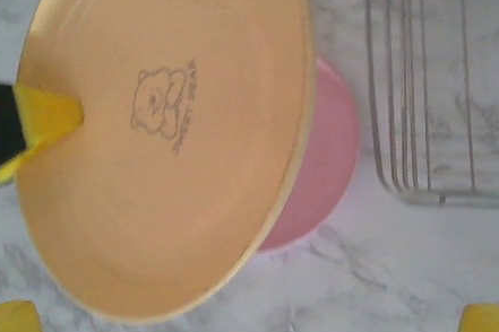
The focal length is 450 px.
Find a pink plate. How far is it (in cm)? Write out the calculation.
Pixel: (333, 145)
Endpoints: (297, 238), (346, 84)
Size in the image = √((346 − 297)² + (238 − 84)²) = 162 px
Physical size ≈ 13.5 cm
Depth = focal length × physical size / size in the image = 450 × 13.5 / 162 = 37.5 cm
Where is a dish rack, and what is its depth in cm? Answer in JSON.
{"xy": [489, 45], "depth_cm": 36.0}
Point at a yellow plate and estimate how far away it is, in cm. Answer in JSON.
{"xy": [172, 25], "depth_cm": 21.9}
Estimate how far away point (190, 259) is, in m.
0.190
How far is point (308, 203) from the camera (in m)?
0.381
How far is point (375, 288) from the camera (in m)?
0.361
